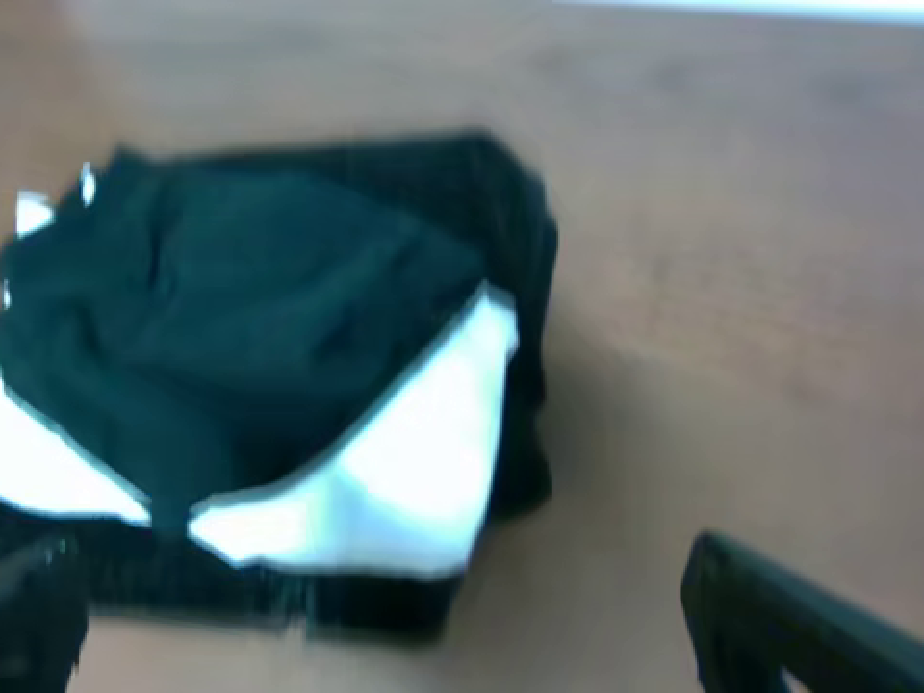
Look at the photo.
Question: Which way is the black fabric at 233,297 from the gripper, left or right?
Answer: Left, no doubt.

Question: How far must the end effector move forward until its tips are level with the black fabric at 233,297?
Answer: I'd say 11.8 cm.

